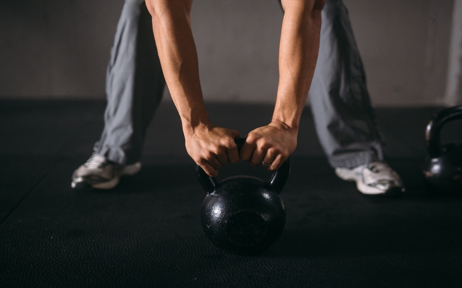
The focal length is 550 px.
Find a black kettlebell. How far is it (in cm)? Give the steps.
Position in the image: (243, 209)
Edges: (208, 237), (289, 171)
Apparent size = √((289 - 208)² + (237 - 171)²) = 104 px
True size ≈ 23.9 cm
Distance = focal length · true size / apparent size = 550 · 23.9 / 104 = 126.4 cm
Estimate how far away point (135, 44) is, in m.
1.700
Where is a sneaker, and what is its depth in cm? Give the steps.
Position in the image: (101, 173)
Edges: (72, 178), (140, 166)
Apparent size = √((140 - 72)² + (178 - 166)²) = 69 px
True size ≈ 21.2 cm
Distance = focal length · true size / apparent size = 550 · 21.2 / 69 = 169.0 cm
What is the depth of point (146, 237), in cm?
138.8
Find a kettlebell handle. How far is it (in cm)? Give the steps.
Position in the image: (273, 180)
Edges: (197, 175), (289, 172)
Apparent size = √((289 - 197)² + (175 - 172)²) = 92 px
True size ≈ 21.6 cm
Distance = focal length · true size / apparent size = 550 · 21.6 / 92 = 129.1 cm
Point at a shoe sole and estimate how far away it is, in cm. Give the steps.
Position in the image: (368, 188)
Edges: (335, 174), (403, 191)
Apparent size = √((403 - 335)² + (191 - 174)²) = 70 px
True size ≈ 20.8 cm
Distance = focal length · true size / apparent size = 550 · 20.8 / 70 = 163.4 cm
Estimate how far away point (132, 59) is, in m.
1.707
